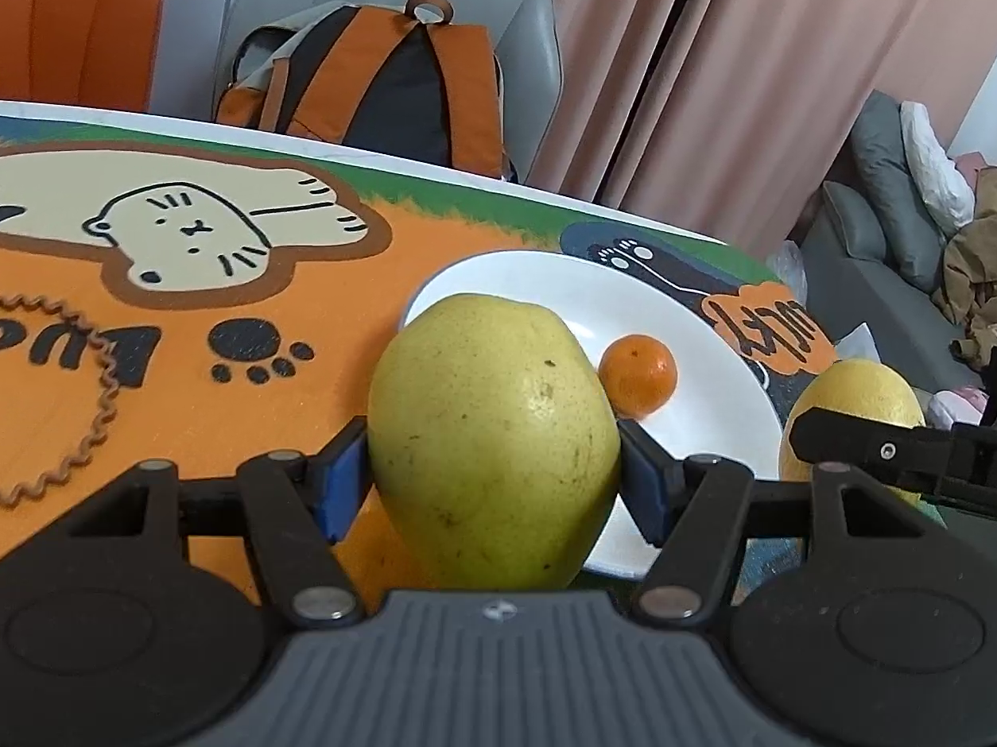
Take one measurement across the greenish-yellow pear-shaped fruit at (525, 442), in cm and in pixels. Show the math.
Physical size ~ 5.6 cm
Edge pixels: (367, 442), (619, 442)
Apparent size = 619 - 367 = 252 px
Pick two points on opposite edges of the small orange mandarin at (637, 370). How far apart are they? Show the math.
Physical size ~ 4.4 cm
Edge pixels: (623, 336), (655, 411)
Apparent size = sqrt((655 - 623)**2 + (411 - 336)**2) = 82 px
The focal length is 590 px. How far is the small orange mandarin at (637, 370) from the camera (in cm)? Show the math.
Depth = focal length * physical size / apparent size = 590 * 4.4 / 82 = 31.7 cm
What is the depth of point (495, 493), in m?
0.11
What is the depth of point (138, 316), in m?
0.26
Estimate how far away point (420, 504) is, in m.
0.12
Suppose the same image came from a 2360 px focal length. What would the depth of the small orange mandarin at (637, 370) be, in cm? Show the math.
Depth = focal length * physical size / apparent size = 2360 * 4.4 / 82 = 126.6 cm
